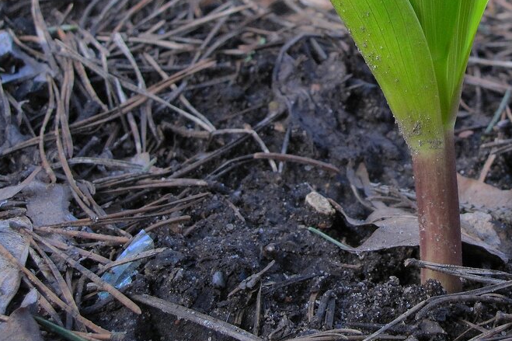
Give me the range from the camera to the reddish brown stem at (438, 210). Give it in centimetres. Just the number. 24.1
How far apart are the spot at (425, 77) and the reddish brown stem at (438, 210) in real space, point to point in centimetres? Just the number. 3.4
Checking: how far is the spot at (347, 161) from my camera right now in centimetres? Just the number. 29.5
